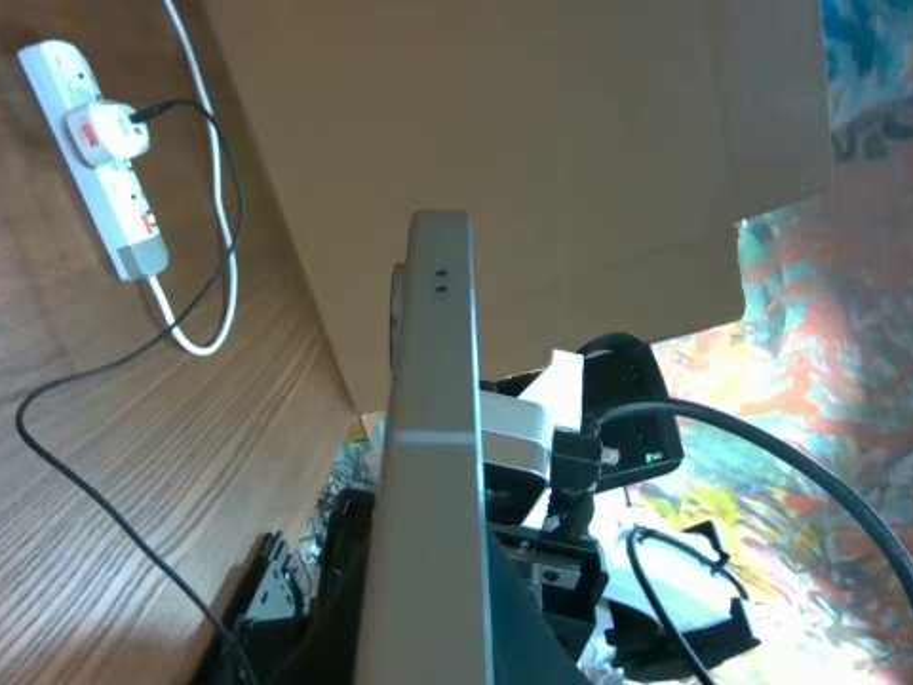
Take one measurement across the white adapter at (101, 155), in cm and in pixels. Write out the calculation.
True size ≈ 6.9 cm
Opposite edges: (71, 170), (147, 134)
Size in pixels = √((147 - 71)² + (170 - 134)²) = 84 px
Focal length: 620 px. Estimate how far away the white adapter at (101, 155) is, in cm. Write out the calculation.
Depth = focal length × true size / size in pixels = 620 × 6.9 / 84 = 50.9 cm
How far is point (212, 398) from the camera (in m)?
0.655
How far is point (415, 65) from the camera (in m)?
0.863
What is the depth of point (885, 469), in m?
2.623
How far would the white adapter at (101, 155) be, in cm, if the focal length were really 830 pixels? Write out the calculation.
Depth = focal length × true size / size in pixels = 830 × 6.9 / 84 = 68.2 cm
